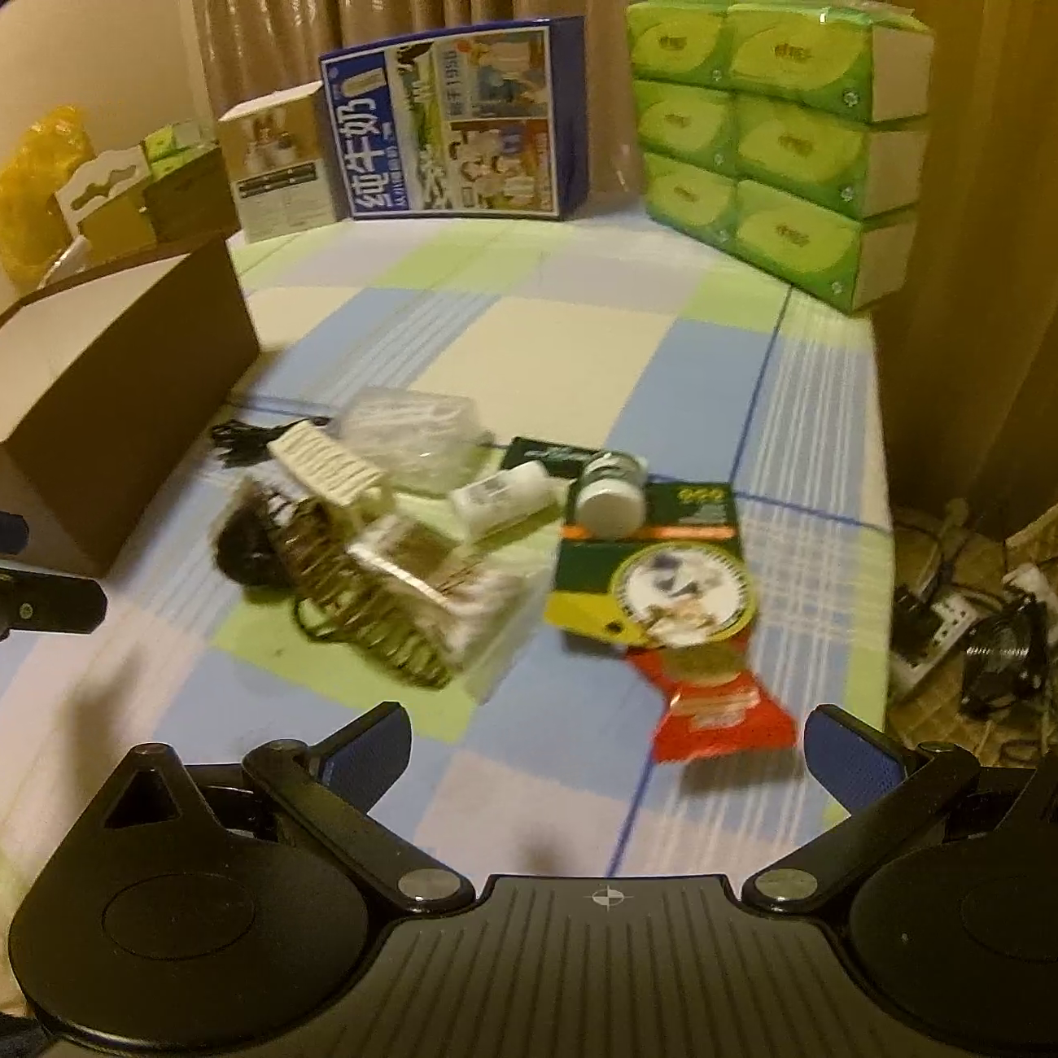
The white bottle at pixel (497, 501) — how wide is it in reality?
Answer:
~2.6 cm
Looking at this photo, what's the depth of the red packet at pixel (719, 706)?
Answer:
~21.2 cm
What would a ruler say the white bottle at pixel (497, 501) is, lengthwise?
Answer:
~5.0 cm
